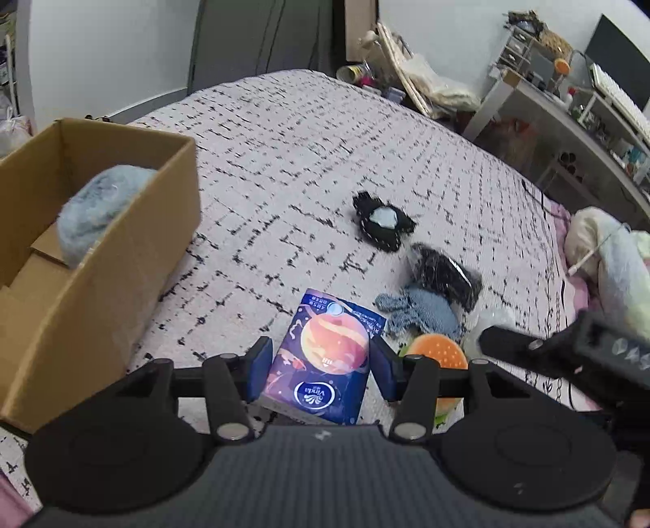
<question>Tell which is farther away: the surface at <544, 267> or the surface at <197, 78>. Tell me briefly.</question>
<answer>The surface at <197, 78> lies farther out.</answer>
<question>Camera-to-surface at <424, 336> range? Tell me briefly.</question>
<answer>About 7.6 inches from the camera.</answer>
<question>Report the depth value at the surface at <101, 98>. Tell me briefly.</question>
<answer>The depth is 34.8 inches.</answer>
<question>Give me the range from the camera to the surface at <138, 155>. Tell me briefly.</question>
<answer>It's 7.1 inches away.</answer>
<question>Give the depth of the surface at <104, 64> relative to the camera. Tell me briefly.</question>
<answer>It's roughly 30.6 inches from the lens.</answer>
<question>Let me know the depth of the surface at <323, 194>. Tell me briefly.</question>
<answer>12.3 inches.</answer>
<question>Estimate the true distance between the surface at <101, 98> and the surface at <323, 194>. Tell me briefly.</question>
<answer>Roughly 51.0 inches in a straight line.</answer>
